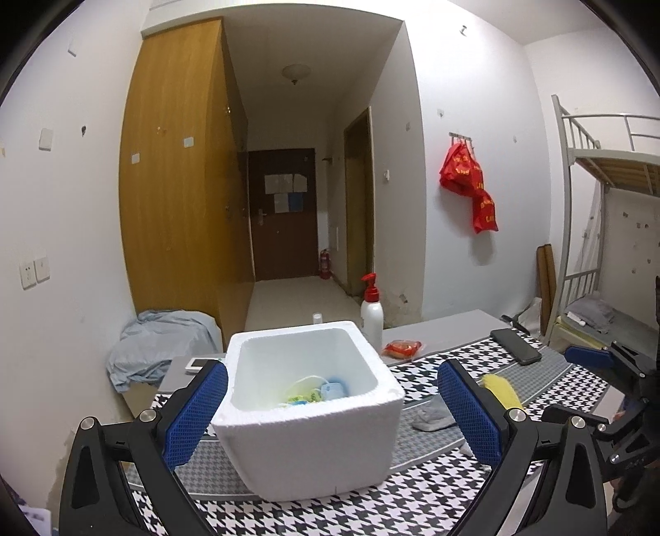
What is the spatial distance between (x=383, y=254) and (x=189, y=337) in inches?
63.04

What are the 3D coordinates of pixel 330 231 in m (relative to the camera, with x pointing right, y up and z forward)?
(-0.022, 0.838, 3.788)

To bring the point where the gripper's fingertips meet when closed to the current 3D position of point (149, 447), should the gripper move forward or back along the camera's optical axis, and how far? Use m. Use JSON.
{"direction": "back", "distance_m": 0.083}

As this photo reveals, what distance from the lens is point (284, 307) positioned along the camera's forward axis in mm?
2883

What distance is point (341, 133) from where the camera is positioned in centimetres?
272.4

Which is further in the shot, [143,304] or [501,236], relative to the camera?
[501,236]

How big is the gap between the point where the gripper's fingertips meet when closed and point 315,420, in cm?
9.8

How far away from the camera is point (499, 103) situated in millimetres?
1292

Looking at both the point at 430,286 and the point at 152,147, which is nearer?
the point at 152,147

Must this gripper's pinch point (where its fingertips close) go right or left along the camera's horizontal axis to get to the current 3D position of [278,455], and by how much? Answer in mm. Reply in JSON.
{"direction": "left", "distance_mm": 49}

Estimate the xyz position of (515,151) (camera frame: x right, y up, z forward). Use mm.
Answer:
(1482, 1101, 1437)

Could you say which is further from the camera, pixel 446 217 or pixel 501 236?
pixel 501 236

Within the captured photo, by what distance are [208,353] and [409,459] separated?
1.208 m

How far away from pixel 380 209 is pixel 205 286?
1491mm

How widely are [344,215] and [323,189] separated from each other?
3.407 ft

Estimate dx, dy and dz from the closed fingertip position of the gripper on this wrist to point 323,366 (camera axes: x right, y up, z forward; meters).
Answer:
(-0.013, -0.082, 0.230)

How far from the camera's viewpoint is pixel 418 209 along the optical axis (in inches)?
58.73

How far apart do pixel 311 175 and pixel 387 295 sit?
8.261ft

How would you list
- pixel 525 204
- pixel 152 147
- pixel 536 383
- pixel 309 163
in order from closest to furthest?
1. pixel 536 383
2. pixel 152 147
3. pixel 525 204
4. pixel 309 163

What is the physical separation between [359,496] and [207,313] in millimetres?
1403

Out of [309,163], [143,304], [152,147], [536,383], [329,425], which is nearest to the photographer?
[329,425]

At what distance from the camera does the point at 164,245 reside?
3.984 ft

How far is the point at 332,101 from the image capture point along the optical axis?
2775 millimetres

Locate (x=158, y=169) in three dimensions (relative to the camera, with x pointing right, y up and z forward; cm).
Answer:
(-98.2, 66.4, 107.7)

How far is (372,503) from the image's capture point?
0.731ft

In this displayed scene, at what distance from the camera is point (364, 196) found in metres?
2.781

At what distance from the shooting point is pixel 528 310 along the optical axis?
1702mm
